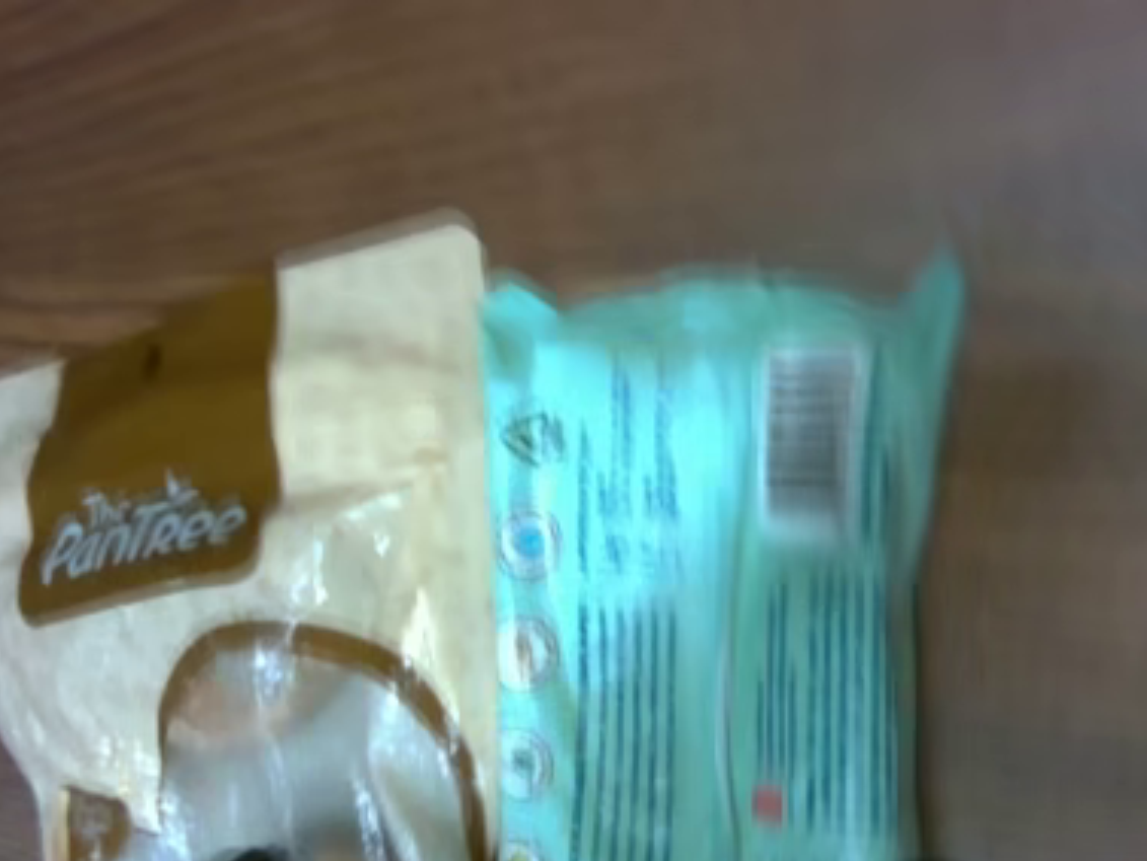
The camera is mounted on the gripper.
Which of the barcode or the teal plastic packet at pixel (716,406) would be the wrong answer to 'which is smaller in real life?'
the teal plastic packet

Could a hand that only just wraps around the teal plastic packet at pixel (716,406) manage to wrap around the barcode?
yes

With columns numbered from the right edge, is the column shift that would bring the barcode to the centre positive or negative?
positive

